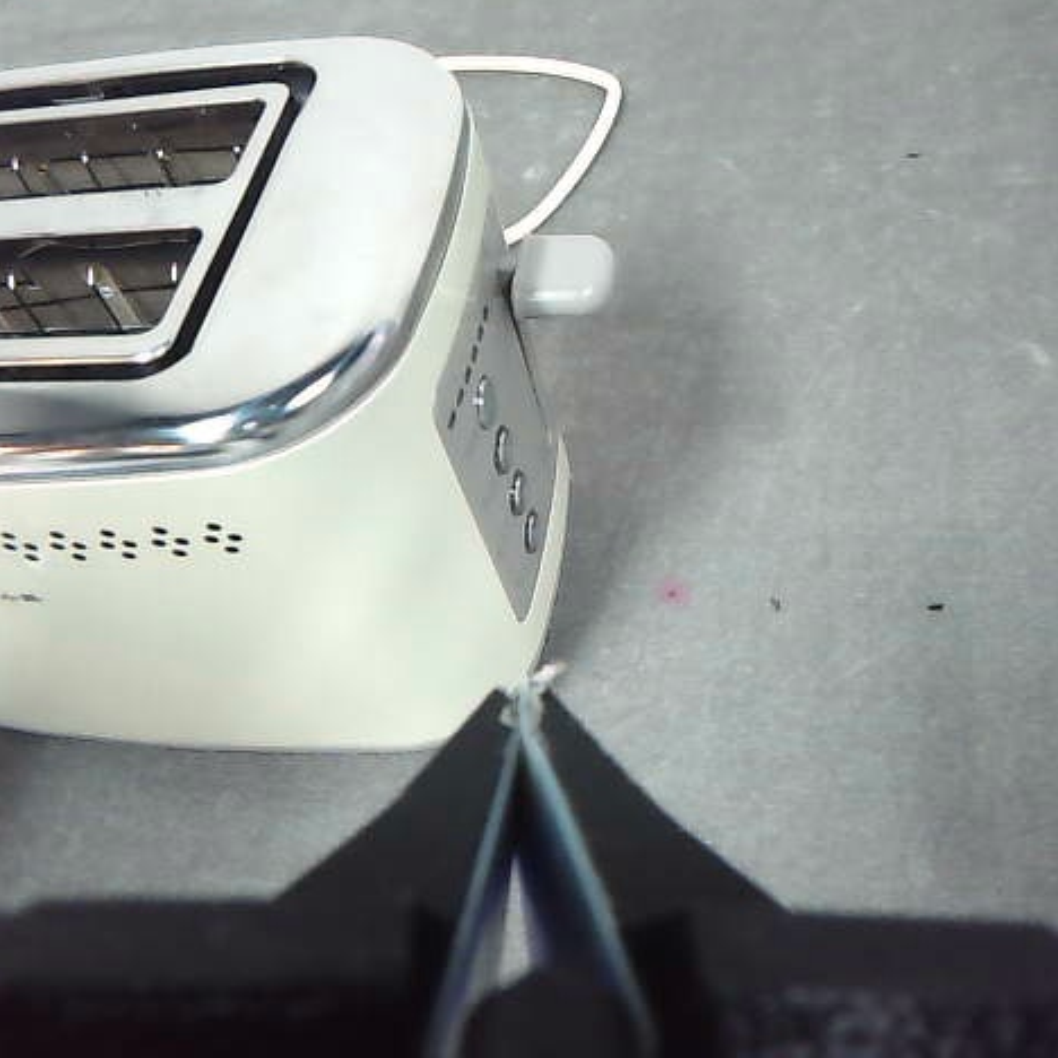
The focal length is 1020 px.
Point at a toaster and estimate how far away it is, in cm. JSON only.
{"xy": [181, 453], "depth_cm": 21.3}
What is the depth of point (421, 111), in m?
0.26
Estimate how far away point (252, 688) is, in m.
0.30
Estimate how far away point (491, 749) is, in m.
0.11
